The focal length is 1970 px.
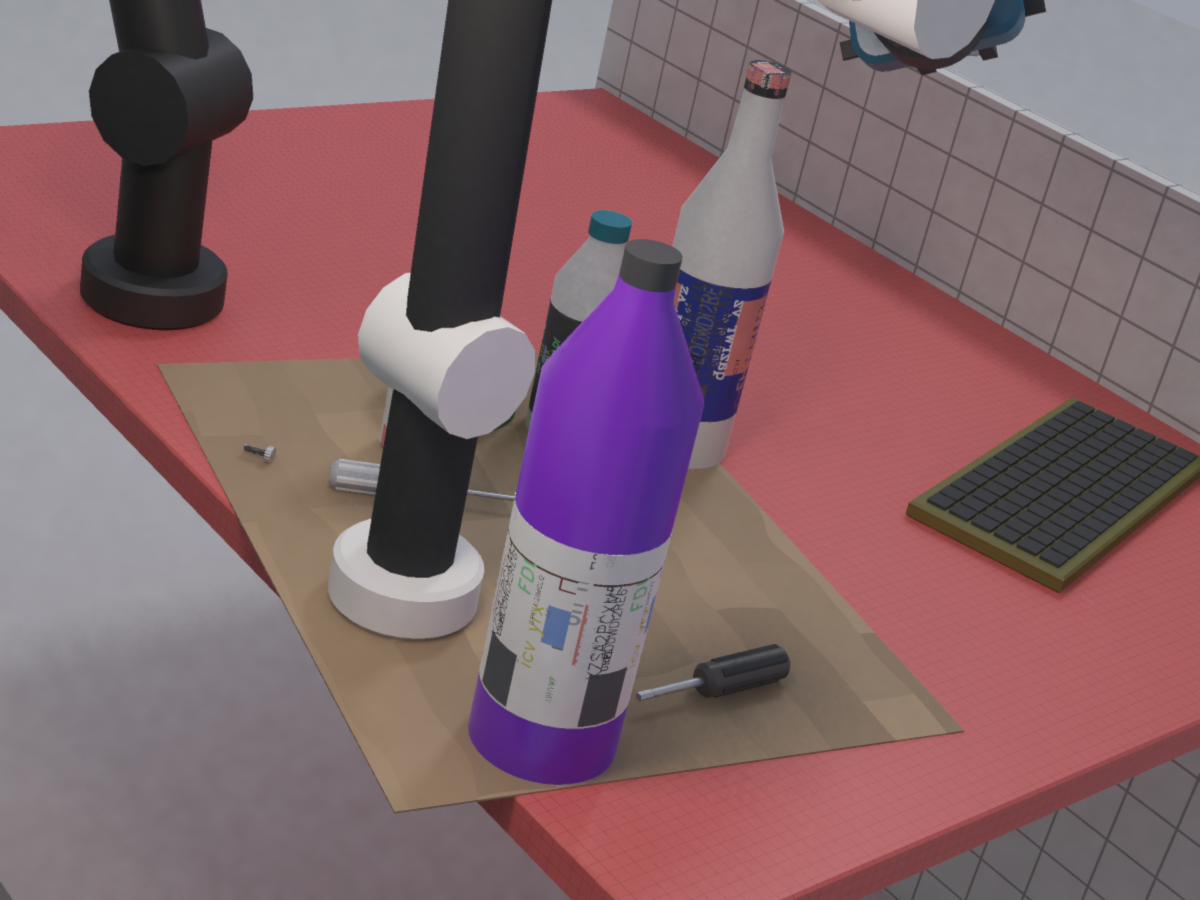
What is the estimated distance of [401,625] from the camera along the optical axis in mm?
1195

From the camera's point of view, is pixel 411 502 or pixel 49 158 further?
pixel 49 158

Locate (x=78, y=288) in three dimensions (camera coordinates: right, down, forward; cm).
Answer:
(-40.6, -12.6, 153.3)

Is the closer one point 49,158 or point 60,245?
point 60,245

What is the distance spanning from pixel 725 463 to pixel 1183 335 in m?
0.467

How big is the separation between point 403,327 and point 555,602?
19.5cm

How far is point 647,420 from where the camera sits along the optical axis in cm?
100.2

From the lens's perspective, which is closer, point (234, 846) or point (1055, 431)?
point (1055, 431)

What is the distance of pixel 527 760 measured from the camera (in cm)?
110.2

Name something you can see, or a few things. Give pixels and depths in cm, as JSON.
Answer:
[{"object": "bottle", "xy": [589, 531], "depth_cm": 103.0}]

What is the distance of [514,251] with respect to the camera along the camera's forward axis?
176.8 centimetres

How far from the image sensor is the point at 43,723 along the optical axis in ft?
6.756

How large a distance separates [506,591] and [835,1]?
38.6 cm

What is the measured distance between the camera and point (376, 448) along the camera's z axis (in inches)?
55.27

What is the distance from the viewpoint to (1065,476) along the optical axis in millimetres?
1551

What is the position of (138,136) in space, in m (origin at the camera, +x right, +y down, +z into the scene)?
(-0.336, -0.228, 1.431)

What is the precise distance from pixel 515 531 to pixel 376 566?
172 mm

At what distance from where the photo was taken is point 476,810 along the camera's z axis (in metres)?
2.076
